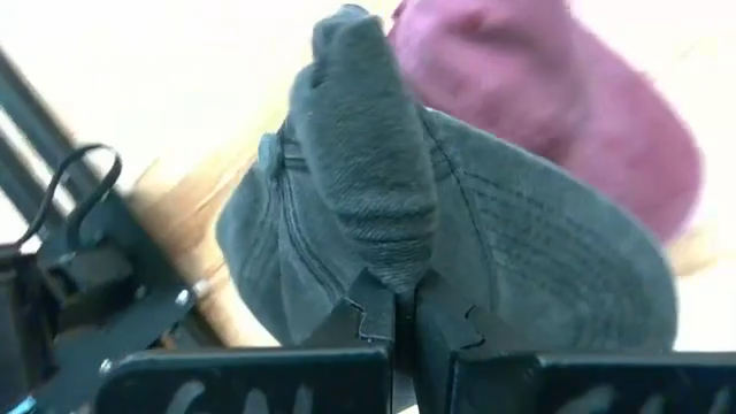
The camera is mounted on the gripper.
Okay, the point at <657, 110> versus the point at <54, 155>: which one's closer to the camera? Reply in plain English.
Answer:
The nearer to the camera, of the point at <657, 110> and the point at <54, 155>, is the point at <657, 110>.
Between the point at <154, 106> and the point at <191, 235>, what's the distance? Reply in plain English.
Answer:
A straight line from the point at <154, 106> to the point at <191, 235> would be 107mm long.
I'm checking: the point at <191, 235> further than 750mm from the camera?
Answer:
No
